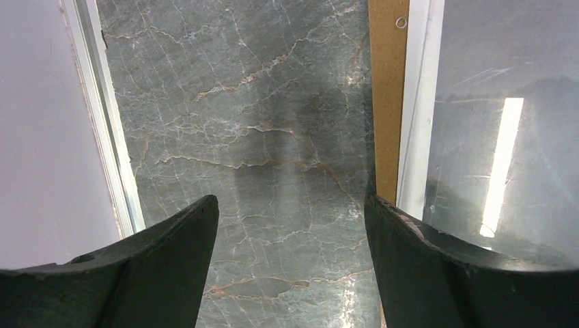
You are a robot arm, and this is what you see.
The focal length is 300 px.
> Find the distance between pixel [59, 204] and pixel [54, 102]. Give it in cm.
roughly 8.0 centimetres
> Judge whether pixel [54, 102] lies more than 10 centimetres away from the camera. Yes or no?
yes
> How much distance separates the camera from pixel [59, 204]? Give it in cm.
roughly 23.4 centimetres
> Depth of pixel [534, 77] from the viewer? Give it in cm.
roughly 11.3 centimetres
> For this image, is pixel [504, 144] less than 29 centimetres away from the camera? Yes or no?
yes
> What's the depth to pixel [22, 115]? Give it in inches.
roughly 8.1 inches
